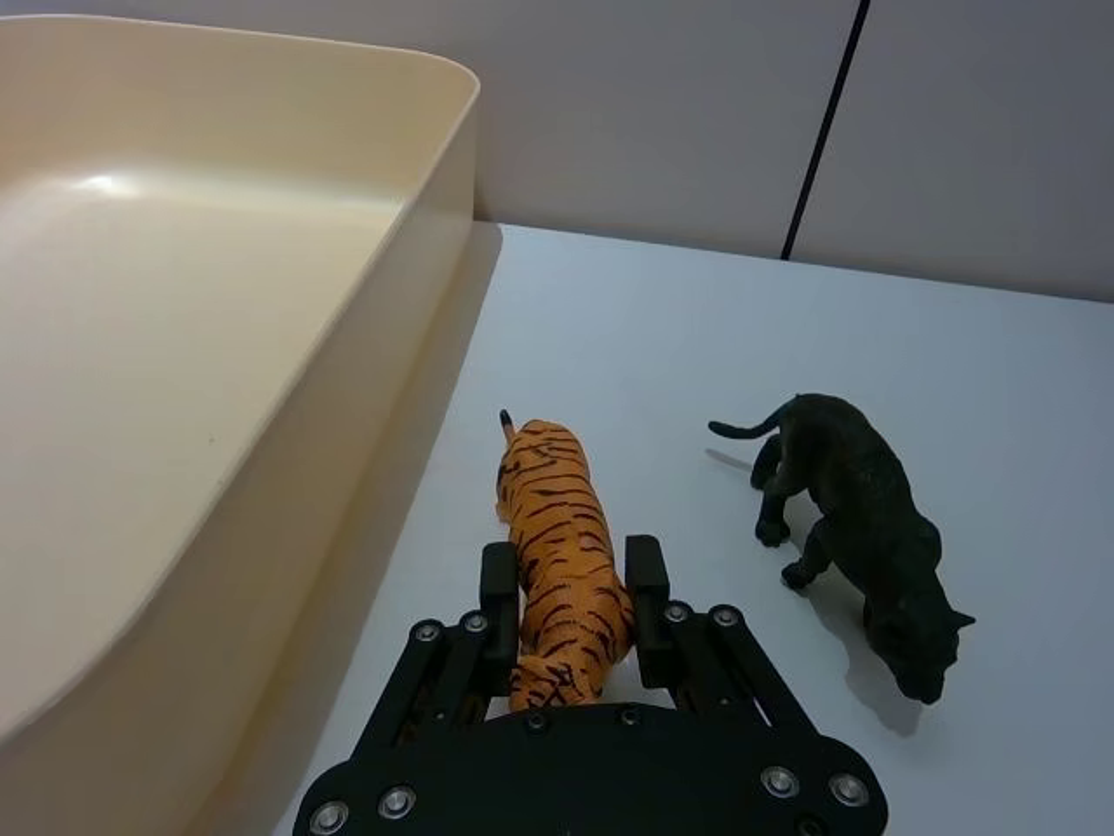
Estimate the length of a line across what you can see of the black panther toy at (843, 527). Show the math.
Physical size ≈ 8.8 cm
Edge pixels: (778, 409), (937, 698)
Size in the image = √((937 − 778)² + (698 − 409)²) = 330 px
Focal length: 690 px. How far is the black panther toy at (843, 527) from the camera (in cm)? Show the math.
Depth = focal length × physical size / size in the image = 690 × 8.8 / 330 = 18.4 cm
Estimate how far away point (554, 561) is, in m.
0.163
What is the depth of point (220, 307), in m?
0.300
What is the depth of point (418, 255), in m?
0.237
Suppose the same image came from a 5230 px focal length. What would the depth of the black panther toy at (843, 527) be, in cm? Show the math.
Depth = focal length × physical size / size in the image = 5230 × 8.8 / 330 = 139.5 cm
